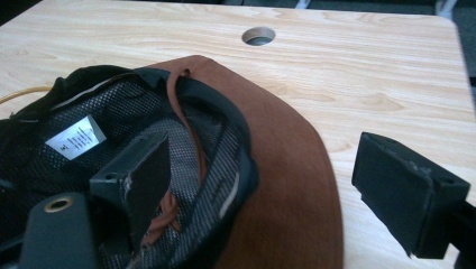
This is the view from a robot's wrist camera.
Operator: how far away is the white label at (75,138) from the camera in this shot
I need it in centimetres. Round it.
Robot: 22 cm.
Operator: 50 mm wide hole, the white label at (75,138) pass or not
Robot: Yes
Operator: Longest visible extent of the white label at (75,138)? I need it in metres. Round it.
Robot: I'd guess 0.04 m.
